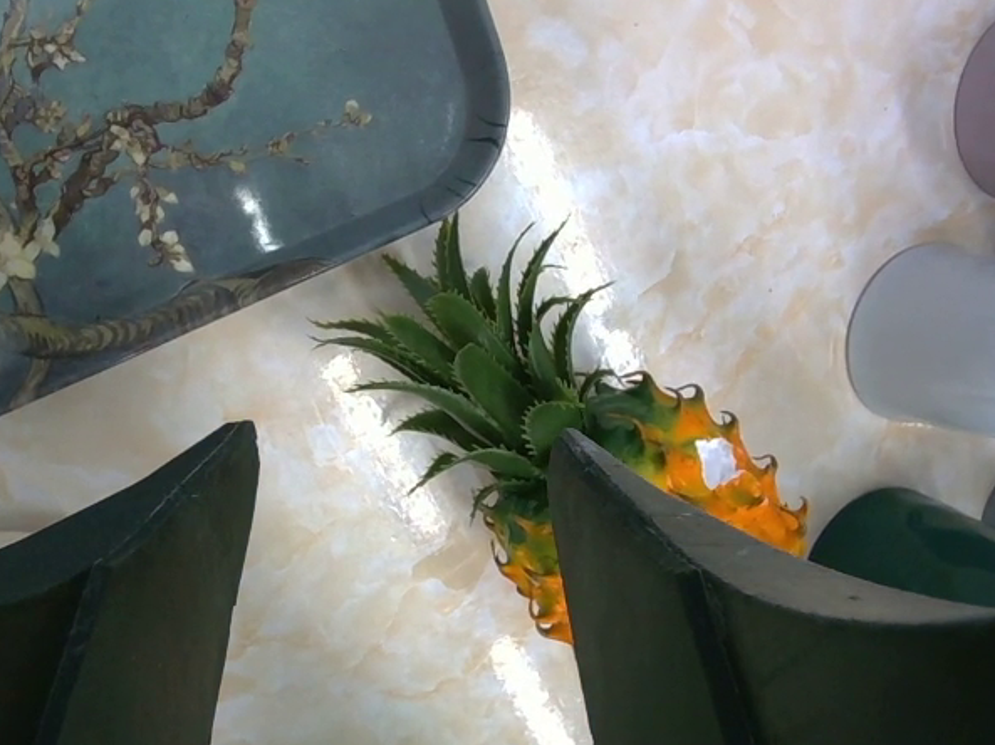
Input: which one's farther from the fingertips, the blossom-patterned tray near (26, 151) or the pineapple near (480, 361)?
Output: The blossom-patterned tray
Input: Should the gripper move right or left so that it ends up closer to the green mug near (900, 539)?
Output: Right
Input: Would the fingertips move past the green mug near (900, 539) with the gripper advancing 10 cm?
Output: Yep
Input: Tell me whether the blossom-patterned tray near (26, 151) needs to go down or up in the image to reach the green mug near (900, 539).
Output: Down
